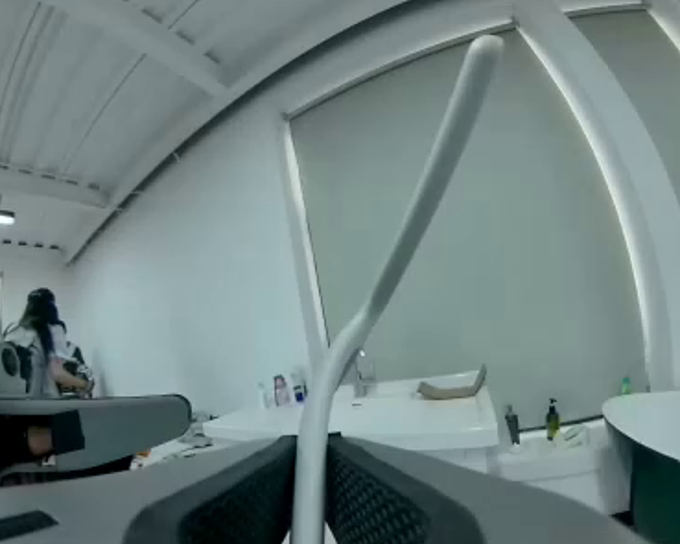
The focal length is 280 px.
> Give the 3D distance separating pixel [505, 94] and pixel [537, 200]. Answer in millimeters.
~621 millimeters
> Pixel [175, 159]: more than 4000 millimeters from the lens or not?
no
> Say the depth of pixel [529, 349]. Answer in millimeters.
~1131 millimeters
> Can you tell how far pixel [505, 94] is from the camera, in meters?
~1.287 meters
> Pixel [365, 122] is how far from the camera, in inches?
~62.7 inches
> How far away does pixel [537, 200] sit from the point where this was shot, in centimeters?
~119.1 centimeters
